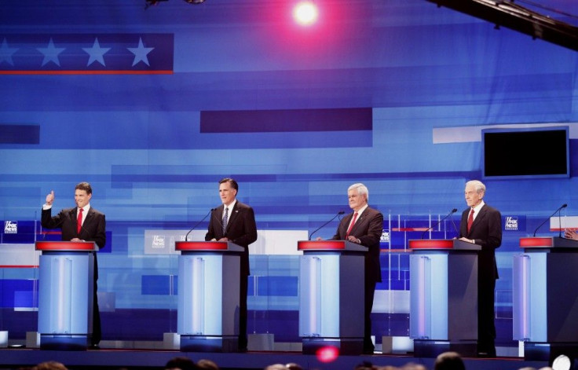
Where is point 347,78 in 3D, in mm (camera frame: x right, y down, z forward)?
(656, -1189, 22203)

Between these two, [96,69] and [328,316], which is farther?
[96,69]

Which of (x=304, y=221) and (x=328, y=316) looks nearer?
(x=328, y=316)

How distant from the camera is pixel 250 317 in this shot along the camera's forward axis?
22000 mm

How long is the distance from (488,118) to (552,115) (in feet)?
2.54

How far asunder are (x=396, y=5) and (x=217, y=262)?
5.40 meters

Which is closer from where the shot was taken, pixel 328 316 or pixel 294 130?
pixel 328 316

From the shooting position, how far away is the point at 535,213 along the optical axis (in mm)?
20891

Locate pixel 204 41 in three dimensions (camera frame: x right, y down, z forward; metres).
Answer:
(-0.98, -1.66, 22.89)

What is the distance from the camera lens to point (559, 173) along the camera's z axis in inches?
816

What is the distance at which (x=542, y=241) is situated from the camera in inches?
669

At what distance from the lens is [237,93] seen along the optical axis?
2264 cm

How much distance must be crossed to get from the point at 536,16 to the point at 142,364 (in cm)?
520

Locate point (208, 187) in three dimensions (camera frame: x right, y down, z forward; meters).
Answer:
(-0.91, 0.03, 22.50)

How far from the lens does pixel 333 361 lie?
17156mm

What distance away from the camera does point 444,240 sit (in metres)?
17.2

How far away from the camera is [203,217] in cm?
2252

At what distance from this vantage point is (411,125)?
21750 mm

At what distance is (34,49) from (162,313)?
3.58 metres

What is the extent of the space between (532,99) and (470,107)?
768mm

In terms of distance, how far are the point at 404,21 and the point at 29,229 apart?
4.96 meters
